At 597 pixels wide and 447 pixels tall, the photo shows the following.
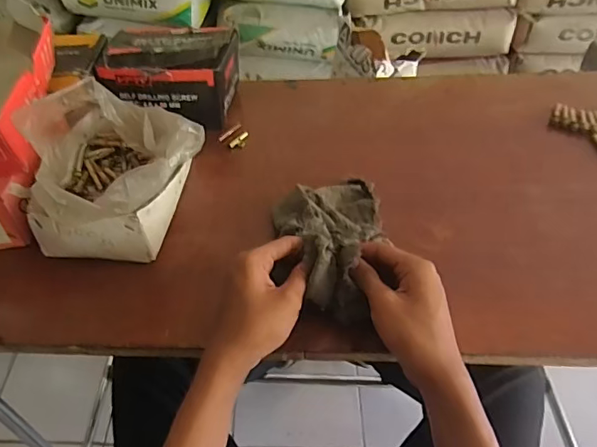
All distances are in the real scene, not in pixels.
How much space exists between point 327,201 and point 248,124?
0.677 feet

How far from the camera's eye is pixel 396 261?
44.0cm

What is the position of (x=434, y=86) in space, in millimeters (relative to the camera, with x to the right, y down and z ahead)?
(206, -209, 786)

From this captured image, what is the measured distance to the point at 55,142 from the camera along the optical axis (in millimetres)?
530

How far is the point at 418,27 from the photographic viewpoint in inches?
51.40

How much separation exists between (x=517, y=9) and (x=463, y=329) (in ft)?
3.689

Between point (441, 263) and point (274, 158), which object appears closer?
point (441, 263)

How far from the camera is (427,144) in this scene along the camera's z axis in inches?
26.14

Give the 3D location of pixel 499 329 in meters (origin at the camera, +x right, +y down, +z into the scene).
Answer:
(0.188, 0.102, 0.478)

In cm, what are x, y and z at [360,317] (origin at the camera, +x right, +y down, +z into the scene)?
(5.5, 8.8, 45.0)

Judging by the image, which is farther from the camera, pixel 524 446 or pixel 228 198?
pixel 524 446

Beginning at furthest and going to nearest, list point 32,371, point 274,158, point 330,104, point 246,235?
1. point 32,371
2. point 330,104
3. point 274,158
4. point 246,235

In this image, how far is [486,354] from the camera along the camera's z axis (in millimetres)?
462

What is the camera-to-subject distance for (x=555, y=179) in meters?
0.619

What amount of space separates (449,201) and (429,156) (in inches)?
3.18

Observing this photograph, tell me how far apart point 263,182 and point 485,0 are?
3.074 feet

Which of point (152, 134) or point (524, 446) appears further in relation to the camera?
point (524, 446)

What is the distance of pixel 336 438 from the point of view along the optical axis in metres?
1.116

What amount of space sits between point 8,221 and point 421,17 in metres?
1.127

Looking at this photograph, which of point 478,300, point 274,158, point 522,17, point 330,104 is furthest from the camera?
point 522,17

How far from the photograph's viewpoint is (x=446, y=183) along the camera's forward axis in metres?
0.608

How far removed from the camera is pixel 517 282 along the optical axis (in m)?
0.517

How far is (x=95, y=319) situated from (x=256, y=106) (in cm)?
40.8
